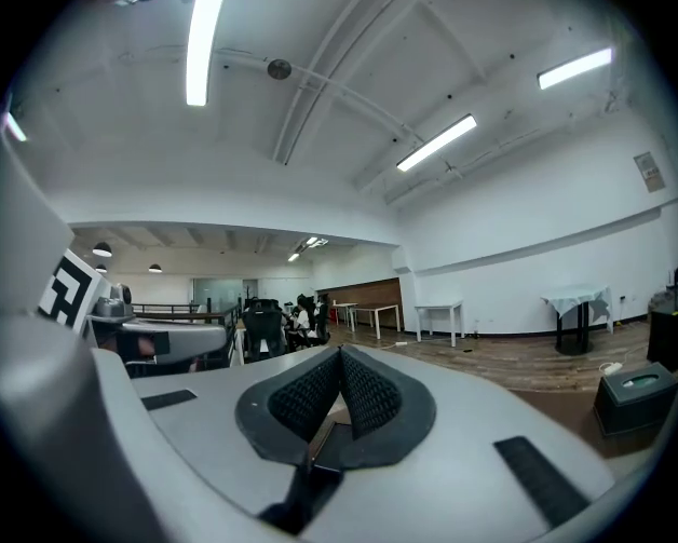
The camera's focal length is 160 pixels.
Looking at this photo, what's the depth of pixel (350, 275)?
616.7 cm
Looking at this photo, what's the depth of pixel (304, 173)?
284.2 cm
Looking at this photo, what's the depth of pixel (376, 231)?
348.5 cm
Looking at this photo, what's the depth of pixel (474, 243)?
257.0 cm
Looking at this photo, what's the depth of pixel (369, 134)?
222.6 cm
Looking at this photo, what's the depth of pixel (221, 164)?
206.6 cm
